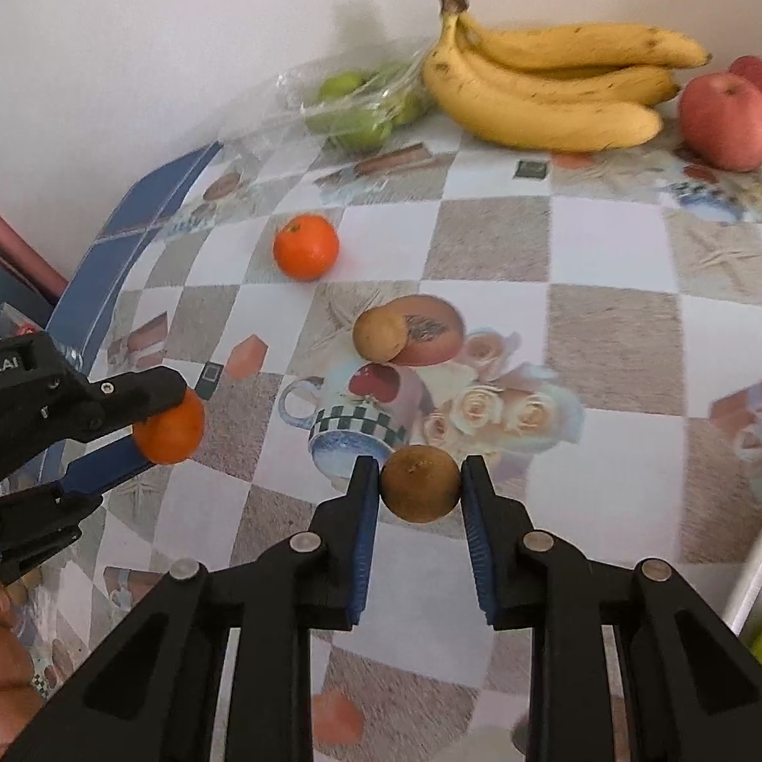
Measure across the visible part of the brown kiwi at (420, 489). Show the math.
Real size ≈ 2.3 cm
Edges: (420, 445), (420, 522)
Size in pixels = 522 − 445 = 77 px
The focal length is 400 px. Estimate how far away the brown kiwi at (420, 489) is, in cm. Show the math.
Depth = focal length × real size / size in pixels = 400 × 2.3 / 77 = 11.9 cm
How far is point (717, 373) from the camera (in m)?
0.140
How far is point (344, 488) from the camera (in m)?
0.172
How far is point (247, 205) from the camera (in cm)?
29.9
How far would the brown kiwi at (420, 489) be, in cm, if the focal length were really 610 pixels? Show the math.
Depth = focal length × real size / size in pixels = 610 × 2.3 / 77 = 18.2 cm
